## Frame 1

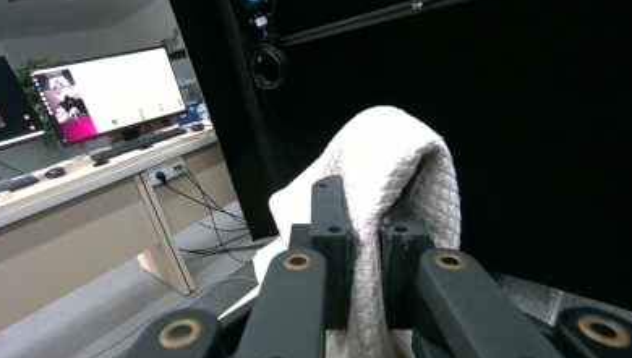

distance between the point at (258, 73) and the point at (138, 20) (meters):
7.23
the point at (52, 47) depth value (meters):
6.71
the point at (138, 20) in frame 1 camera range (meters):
7.18
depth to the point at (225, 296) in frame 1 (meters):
1.67
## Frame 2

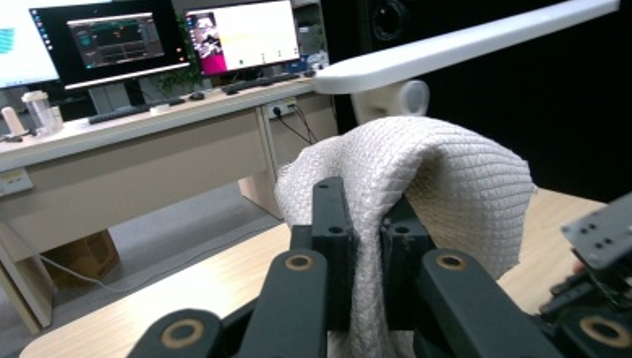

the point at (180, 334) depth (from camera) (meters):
0.06
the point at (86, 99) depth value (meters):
4.34
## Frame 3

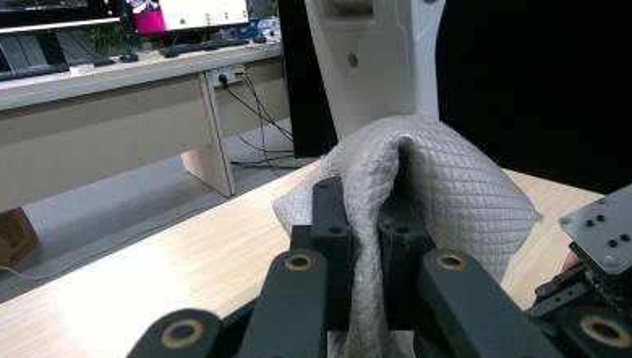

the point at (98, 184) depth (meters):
2.32
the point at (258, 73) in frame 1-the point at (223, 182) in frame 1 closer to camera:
point at (258, 73) in frame 1
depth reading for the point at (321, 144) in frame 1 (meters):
1.46
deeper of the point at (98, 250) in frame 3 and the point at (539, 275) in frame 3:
point at (98, 250) in frame 3
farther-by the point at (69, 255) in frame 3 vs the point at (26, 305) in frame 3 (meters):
1.23
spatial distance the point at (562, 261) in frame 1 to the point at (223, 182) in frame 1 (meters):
1.52
